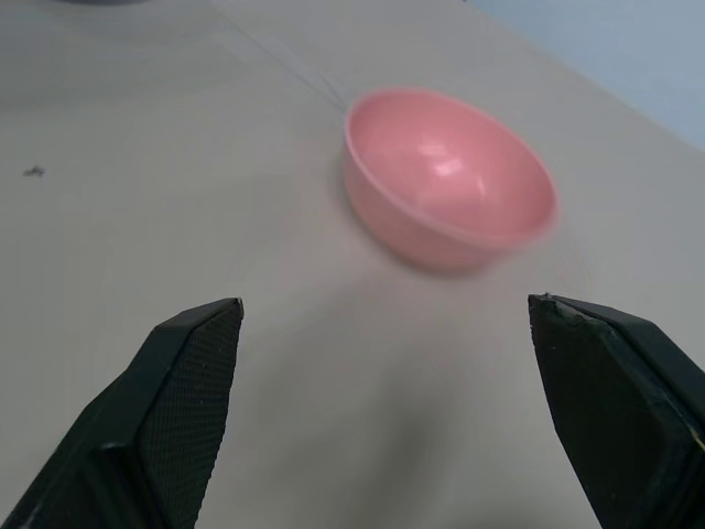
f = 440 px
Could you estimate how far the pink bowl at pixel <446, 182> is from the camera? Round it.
Around 0.30 m

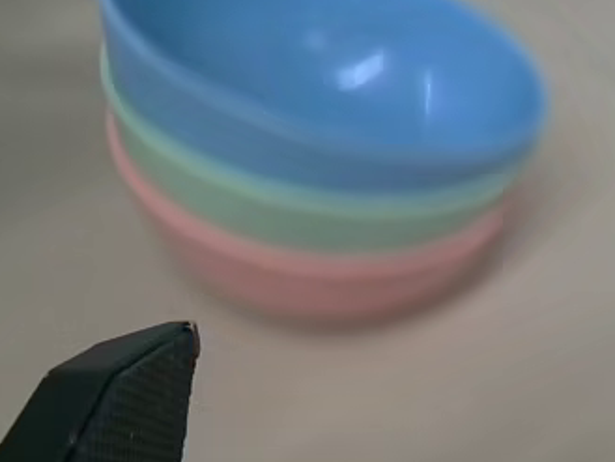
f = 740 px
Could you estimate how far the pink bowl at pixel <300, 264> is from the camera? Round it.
Around 0.21 m

